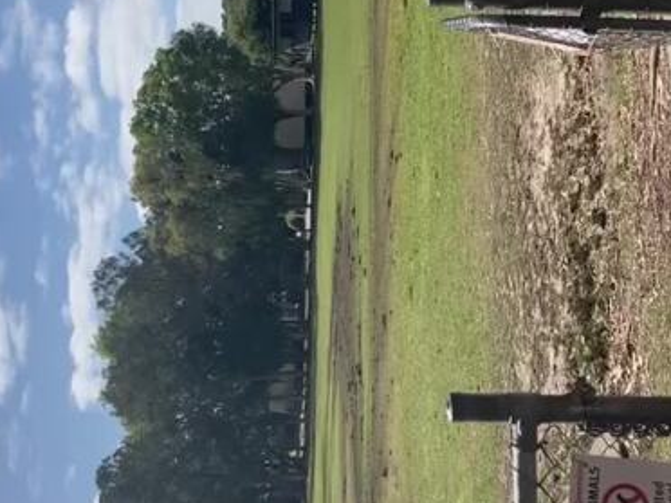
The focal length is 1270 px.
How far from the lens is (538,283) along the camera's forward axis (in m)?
10.0

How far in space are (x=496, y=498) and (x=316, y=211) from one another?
23396 mm

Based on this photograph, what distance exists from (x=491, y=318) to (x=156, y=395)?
4848cm

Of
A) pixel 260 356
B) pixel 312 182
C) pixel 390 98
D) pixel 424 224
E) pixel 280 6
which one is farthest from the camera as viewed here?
pixel 260 356

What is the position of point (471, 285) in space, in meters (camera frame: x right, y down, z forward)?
(1.31, 0.33, 12.23)

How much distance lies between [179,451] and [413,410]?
46475 millimetres

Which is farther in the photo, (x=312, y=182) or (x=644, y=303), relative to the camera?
(x=312, y=182)

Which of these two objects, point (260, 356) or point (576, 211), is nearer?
point (576, 211)

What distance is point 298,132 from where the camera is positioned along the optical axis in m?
46.6

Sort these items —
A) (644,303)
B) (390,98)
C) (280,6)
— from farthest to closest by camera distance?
(280,6) > (390,98) > (644,303)

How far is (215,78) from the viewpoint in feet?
161

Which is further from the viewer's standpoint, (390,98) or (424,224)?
(390,98)

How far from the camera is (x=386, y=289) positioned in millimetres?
16937

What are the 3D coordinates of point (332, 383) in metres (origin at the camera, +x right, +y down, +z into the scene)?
(-0.05, 2.65, 25.60)

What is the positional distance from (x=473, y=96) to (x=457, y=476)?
379cm

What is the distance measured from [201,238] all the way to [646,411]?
47550 millimetres

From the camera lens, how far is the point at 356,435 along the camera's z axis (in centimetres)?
2032

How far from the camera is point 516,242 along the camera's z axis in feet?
35.2

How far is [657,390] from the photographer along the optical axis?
7585 mm

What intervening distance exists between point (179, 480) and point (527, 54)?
49714mm

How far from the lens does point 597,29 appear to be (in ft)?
16.3

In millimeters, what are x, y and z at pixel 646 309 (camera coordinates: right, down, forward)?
(1921, 356, 7842)

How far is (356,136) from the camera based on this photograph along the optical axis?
22.6 m
